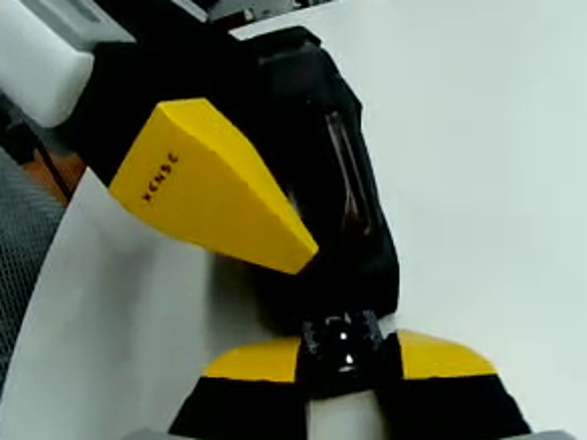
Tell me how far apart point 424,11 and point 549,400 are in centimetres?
35.7

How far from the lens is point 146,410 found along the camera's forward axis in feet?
0.448

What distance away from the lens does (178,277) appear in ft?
0.600

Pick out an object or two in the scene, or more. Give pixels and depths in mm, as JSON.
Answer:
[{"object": "small blade hook", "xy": [345, 340], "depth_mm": 122}, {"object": "case", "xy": [329, 164], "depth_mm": 117}]

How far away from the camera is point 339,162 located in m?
0.117

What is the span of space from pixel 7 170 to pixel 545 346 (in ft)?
0.941

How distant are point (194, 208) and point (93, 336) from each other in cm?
11.4

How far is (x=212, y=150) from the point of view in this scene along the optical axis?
0.088m

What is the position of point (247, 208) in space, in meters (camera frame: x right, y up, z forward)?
(-0.010, 0.002, 0.094)

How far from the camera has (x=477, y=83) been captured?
234 millimetres

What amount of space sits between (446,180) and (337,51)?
18.6 cm

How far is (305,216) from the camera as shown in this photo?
0.122 metres

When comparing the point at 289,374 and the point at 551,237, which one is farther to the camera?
the point at 551,237

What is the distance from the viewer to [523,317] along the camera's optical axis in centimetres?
12.4

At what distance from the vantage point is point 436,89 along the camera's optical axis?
240 mm

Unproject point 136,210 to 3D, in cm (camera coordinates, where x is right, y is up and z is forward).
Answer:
(-3.5, 0.1, 9.2)

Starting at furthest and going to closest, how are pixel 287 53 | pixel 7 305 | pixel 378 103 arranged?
1. pixel 378 103
2. pixel 7 305
3. pixel 287 53

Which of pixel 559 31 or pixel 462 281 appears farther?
pixel 559 31
